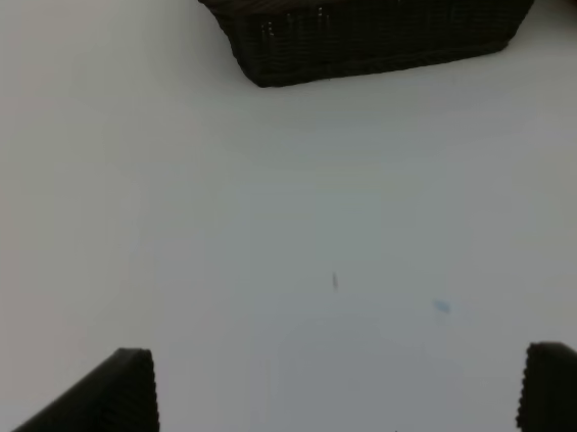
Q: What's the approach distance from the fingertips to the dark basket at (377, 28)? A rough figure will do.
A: 43 cm
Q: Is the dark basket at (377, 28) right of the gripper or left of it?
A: right
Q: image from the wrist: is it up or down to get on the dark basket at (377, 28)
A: up
